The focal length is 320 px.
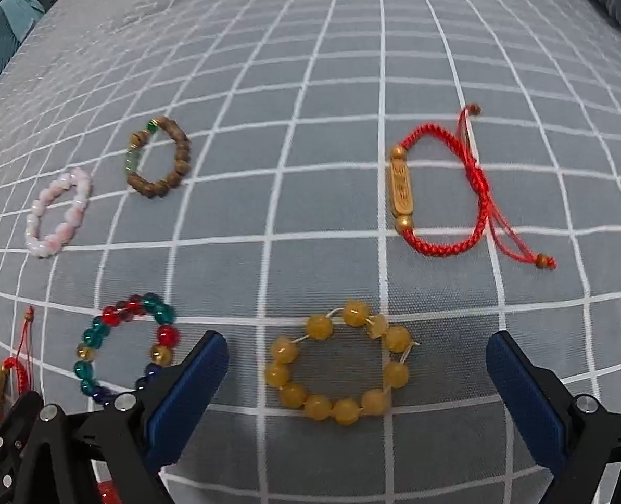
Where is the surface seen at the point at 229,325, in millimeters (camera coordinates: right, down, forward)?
(-35, 31, 131)

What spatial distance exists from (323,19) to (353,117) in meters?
0.153

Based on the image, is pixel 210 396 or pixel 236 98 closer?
pixel 210 396

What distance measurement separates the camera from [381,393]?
0.110 meters

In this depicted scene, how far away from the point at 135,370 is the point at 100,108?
0.240 meters

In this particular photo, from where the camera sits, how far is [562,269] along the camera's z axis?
11.5 cm

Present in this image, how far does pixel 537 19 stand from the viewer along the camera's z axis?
218mm

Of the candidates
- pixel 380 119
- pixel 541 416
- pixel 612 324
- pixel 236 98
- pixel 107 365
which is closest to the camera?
pixel 541 416

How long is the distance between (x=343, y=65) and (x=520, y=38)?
0.179 meters

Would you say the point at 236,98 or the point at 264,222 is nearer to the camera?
the point at 264,222

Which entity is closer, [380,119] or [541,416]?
[541,416]

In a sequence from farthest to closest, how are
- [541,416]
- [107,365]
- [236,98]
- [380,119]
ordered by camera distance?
[236,98] → [380,119] → [107,365] → [541,416]

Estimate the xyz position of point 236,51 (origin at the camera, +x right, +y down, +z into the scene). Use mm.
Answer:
(-68, -164, 225)

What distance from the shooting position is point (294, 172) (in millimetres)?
157

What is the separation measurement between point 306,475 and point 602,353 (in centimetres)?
14.1

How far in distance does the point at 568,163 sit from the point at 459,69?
0.099 m

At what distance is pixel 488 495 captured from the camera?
0.086 m

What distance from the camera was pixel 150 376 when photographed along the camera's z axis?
0.403ft

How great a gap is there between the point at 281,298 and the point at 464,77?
7.19 inches

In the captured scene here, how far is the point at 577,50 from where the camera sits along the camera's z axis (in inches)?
7.38

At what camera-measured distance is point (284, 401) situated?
114mm

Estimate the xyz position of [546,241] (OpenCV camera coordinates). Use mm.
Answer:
(110, -5, 121)

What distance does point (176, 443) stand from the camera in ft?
0.229
